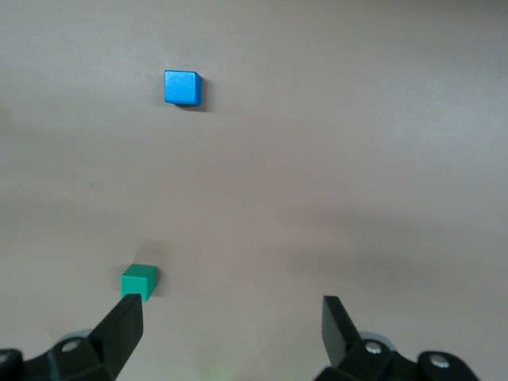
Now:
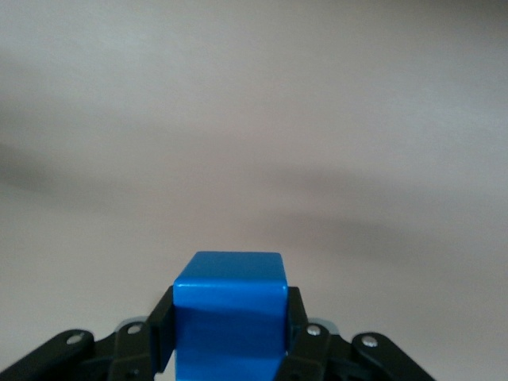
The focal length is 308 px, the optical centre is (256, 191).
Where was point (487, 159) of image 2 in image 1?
[424, 111]
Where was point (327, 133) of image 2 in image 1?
[280, 90]
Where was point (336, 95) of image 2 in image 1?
[287, 57]
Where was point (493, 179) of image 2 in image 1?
[431, 130]
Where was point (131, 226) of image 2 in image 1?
[115, 177]
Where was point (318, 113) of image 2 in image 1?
[272, 72]
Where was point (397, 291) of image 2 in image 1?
[354, 237]
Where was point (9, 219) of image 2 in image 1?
[11, 172]
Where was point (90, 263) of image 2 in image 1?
[80, 212]
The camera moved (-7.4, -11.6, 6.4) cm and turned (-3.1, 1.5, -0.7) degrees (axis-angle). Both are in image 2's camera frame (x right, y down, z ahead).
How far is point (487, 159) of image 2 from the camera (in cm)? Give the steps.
Match in image 1: (424, 111)
Lens distortion: small
With the camera's turn undone = (424, 111) rotated by (3.1, -1.5, 0.7) degrees = (417, 96)
Parallax in x = 417 - 487 = -70 px
Pixels from centre = 417 - 256 = 161 px
Depth = (focal length * move right - pixels from centre * move ahead) / parallax = (308 * (-7.4) - 161 * 6.4) / (-70) = (-2279.2 - 1030.4) / (-70) = -3309.6 / (-70) = 47.3 cm
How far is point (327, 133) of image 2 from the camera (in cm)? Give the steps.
Match in image 1: (280, 90)
Lens distortion: small
With the camera's turn undone = (280, 90) rotated by (3.1, -1.5, 0.7) degrees = (274, 72)
Parallax in y = 72 - 133 = -61 px
Pixels from centre = 72 - 191 = -119 px
Depth = (focal length * move down - pixels from centre * move ahead) / parallax = (308 * (-11.6) - (-119) * 6.4) / (-61) = (-3572.8 - (-761.6)) / (-61) = -2811.2 / (-61) = 46.1 cm
